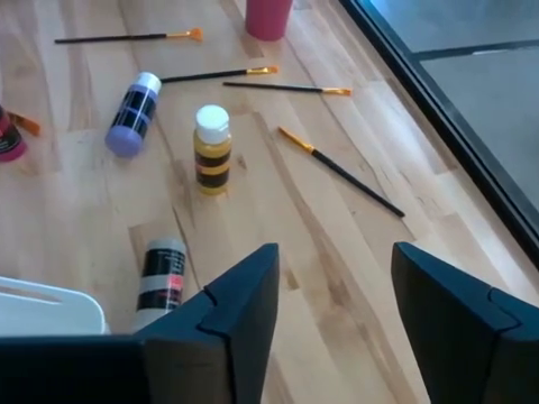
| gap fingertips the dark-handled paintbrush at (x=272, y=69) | 43.9 centimeters |
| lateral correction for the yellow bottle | left: 9.2 centimeters |
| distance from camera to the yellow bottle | 30.8 centimeters |
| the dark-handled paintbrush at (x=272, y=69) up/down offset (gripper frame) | up: 4.6 centimeters |
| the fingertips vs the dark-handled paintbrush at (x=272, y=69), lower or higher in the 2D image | lower |
